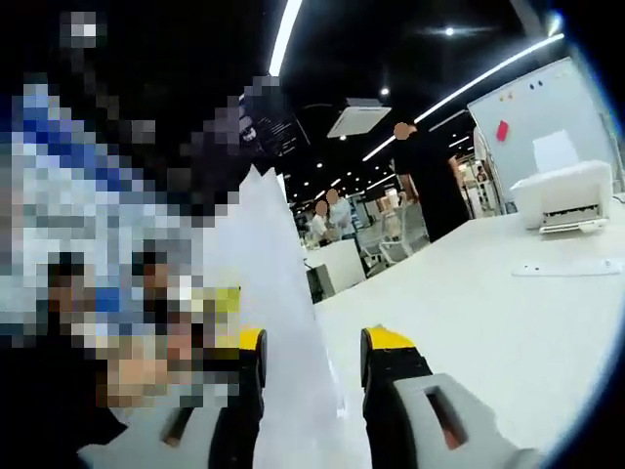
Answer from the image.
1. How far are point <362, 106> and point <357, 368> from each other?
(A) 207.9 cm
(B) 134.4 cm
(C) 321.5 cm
C
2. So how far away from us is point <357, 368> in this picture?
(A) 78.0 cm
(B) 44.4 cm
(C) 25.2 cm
C
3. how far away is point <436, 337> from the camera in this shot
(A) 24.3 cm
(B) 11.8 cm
A
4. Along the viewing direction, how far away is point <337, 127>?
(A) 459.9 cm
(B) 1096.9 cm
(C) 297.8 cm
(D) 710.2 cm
C
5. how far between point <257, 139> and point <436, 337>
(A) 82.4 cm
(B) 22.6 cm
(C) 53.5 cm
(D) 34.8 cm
A
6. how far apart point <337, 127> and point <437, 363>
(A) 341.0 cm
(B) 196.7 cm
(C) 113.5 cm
A
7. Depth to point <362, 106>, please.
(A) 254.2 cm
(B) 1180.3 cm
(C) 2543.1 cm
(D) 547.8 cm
A
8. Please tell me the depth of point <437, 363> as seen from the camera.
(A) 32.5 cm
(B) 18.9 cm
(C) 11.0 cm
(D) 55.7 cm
B
